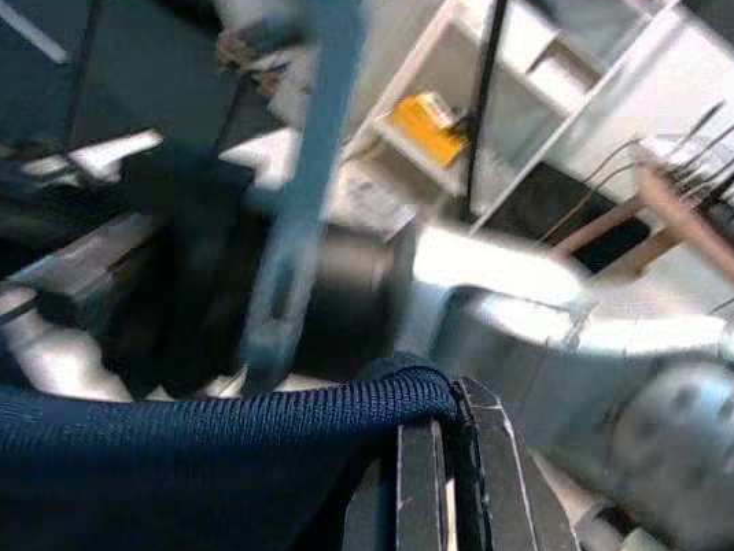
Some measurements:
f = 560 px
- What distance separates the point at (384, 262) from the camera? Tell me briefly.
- 169 mm, roughly.
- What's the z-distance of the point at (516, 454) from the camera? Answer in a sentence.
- I'd estimate 76 mm.
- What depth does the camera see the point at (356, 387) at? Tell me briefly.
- Somewhere near 84 mm.
